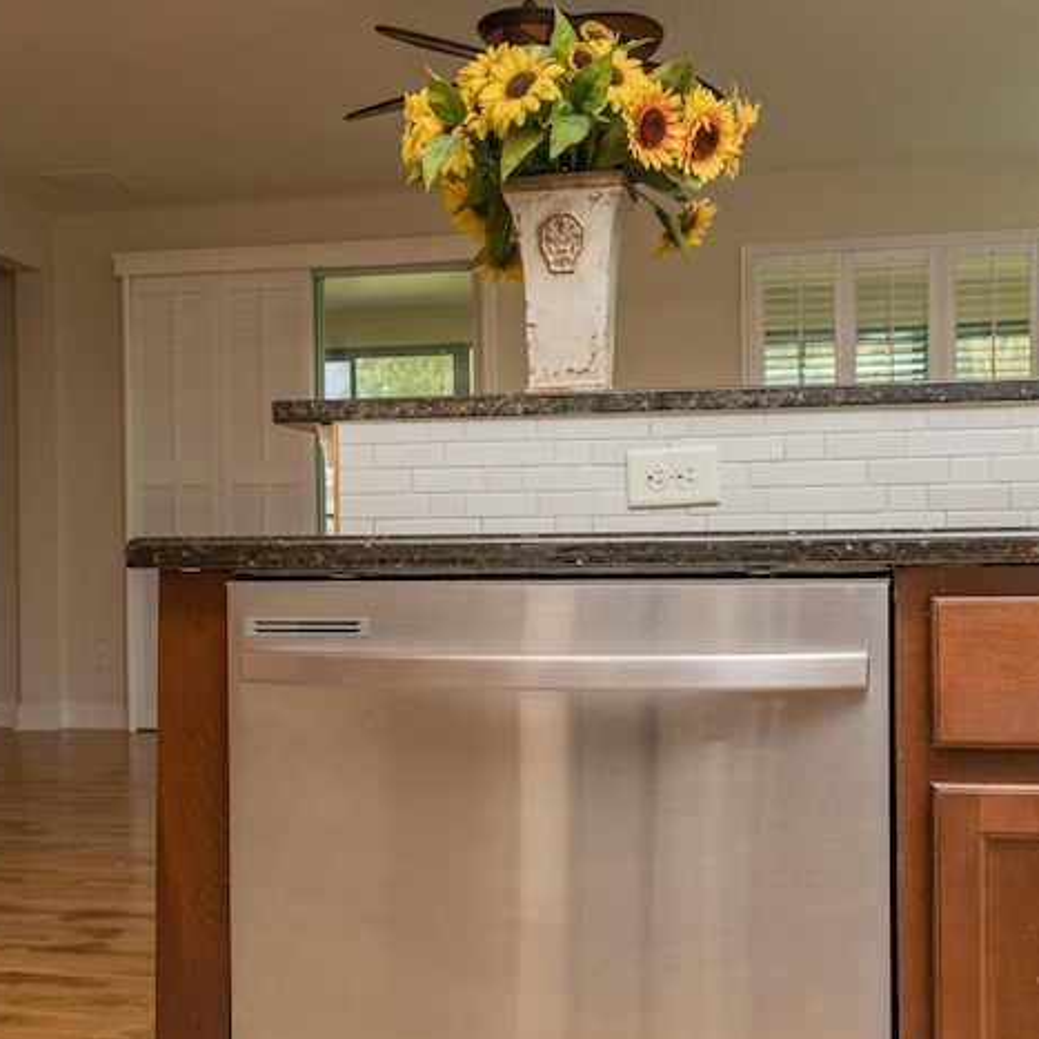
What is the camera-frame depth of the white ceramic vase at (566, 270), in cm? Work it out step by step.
Opposite edges: (565, 175), (577, 394)
Real span parallel to the image plane ≈ 28.4 cm
Apparent span = √((577 − 565)² + (394 − 175)²) = 219 px
Focal length ≈ 1320 px
Distance from the camera = focal length × real span / apparent span = 1320 × 28.4 / 219 = 171.2 cm
